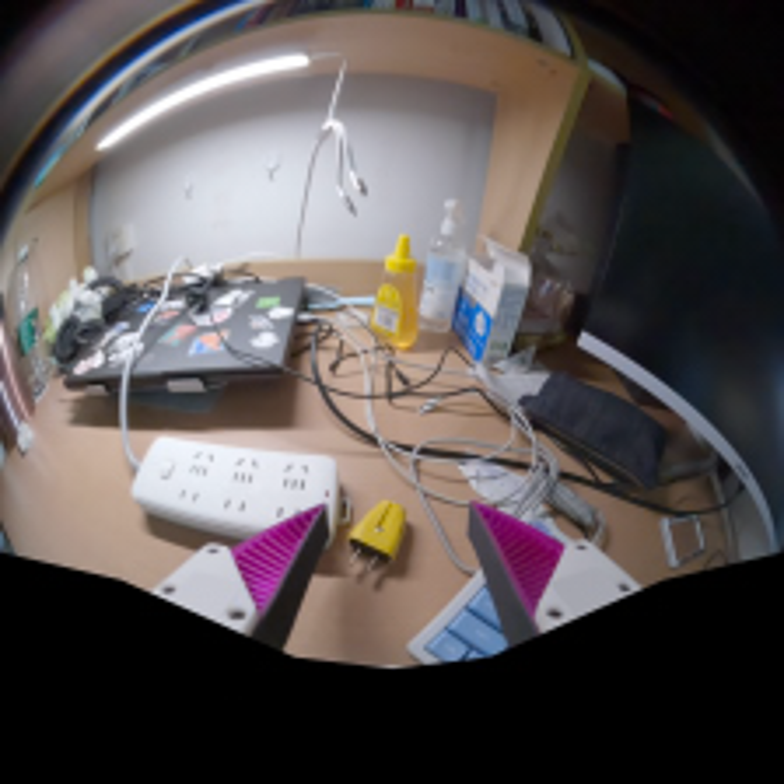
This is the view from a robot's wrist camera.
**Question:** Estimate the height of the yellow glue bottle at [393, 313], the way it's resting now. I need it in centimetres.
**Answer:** 12.6cm

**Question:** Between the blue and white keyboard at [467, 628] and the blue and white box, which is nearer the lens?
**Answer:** the blue and white keyboard

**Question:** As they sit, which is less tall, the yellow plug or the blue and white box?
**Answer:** the yellow plug

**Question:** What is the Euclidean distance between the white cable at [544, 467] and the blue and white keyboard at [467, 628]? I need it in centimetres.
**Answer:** 18.7cm

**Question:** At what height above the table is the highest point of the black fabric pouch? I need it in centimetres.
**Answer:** 6.2cm

